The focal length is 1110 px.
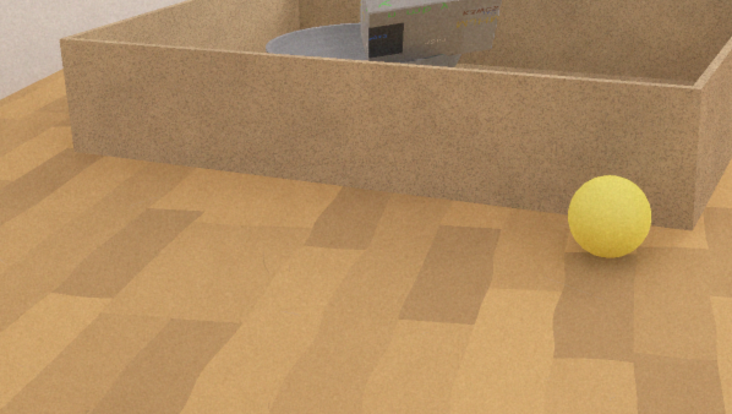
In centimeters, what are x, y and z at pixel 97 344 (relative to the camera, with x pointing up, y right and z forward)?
(-5.8, -11.4, 47.8)

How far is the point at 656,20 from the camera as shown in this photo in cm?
83.2

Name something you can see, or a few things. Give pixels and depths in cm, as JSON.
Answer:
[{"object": "ball", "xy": [610, 216], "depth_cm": 51.7}, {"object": "box", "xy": [430, 9], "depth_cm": 71.0}]

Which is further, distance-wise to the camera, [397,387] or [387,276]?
[387,276]

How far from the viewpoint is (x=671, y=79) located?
84.2 cm

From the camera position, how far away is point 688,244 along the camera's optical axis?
0.55 m

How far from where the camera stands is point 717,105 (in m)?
0.60

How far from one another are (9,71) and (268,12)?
0.735ft

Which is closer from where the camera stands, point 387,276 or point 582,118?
point 387,276

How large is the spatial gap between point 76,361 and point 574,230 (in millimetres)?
235

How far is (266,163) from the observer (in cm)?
67.2

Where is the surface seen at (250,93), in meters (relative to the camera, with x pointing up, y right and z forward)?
(0.067, -0.068, 0.660)

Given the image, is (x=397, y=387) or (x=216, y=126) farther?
(x=216, y=126)

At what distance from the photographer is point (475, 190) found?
61.5 centimetres

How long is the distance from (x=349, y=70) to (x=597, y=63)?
1.009 feet

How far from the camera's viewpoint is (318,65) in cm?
63.3

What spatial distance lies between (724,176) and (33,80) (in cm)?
61.0

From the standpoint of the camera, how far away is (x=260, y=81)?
0.65 m
